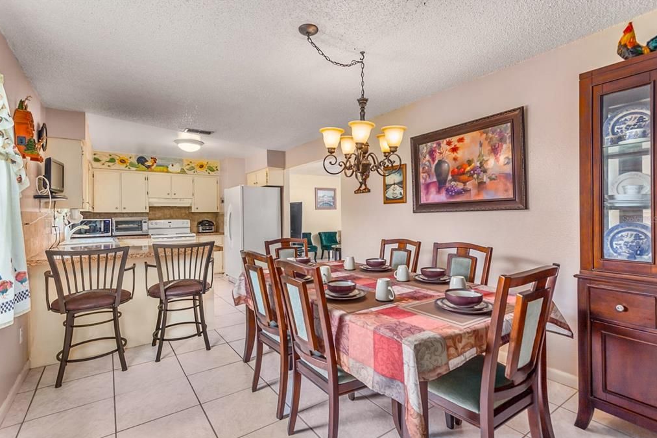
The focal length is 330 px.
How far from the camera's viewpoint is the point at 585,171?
181 centimetres

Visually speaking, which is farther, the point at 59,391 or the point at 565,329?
the point at 59,391

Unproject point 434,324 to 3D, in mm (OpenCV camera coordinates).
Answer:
(445, 444, 1368)

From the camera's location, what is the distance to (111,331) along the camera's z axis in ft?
9.69

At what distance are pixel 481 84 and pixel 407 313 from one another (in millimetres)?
2187

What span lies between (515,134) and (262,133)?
9.85 ft

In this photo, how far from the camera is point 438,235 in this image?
3.10m

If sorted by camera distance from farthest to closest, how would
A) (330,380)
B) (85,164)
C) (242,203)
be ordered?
(242,203)
(85,164)
(330,380)

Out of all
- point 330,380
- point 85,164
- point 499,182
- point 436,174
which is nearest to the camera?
point 330,380

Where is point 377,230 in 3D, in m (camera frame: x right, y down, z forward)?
(0.57, 0.14, 3.79)

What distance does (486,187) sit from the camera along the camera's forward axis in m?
2.68

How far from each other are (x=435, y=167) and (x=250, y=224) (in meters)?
3.29

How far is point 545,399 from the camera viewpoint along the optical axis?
1.65m

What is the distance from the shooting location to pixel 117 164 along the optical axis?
18.9ft

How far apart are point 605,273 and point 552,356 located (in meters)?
0.97

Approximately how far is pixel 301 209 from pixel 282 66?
4918 mm

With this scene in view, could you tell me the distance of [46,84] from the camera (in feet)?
9.02

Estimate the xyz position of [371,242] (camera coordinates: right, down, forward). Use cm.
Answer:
(52, 28, 386)

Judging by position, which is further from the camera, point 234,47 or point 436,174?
point 436,174

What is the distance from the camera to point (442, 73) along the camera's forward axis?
104 inches

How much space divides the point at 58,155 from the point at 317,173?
5149 mm

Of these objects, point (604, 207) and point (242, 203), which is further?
point (242, 203)

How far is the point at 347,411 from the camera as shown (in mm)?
1993
